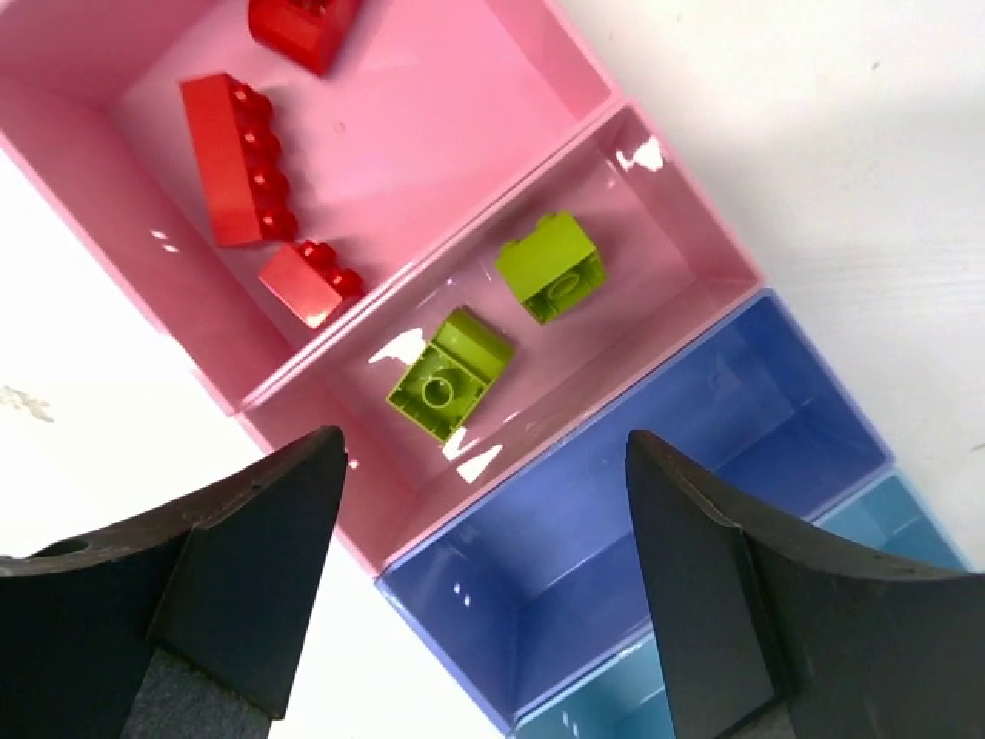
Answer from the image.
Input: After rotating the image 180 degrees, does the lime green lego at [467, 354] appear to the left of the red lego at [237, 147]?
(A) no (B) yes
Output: B
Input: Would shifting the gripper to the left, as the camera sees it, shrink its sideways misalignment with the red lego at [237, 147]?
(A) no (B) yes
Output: B
